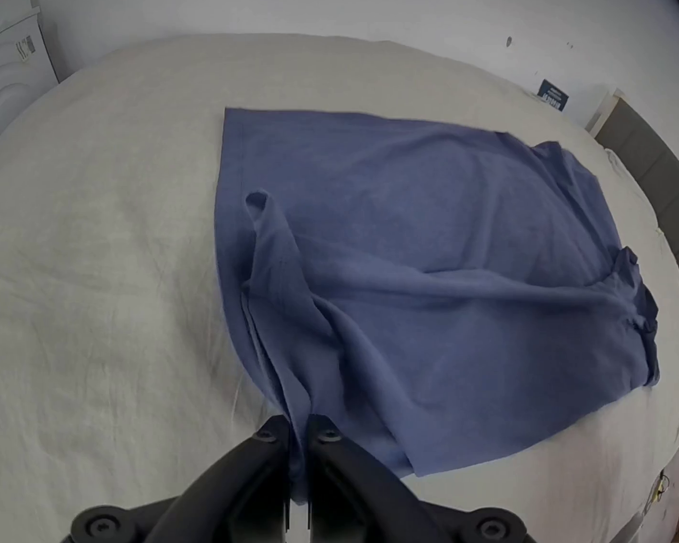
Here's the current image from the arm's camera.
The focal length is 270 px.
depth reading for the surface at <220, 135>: 23.0 centimetres.
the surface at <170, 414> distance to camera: 11.2 centimetres.
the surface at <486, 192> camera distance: 25.2 centimetres.
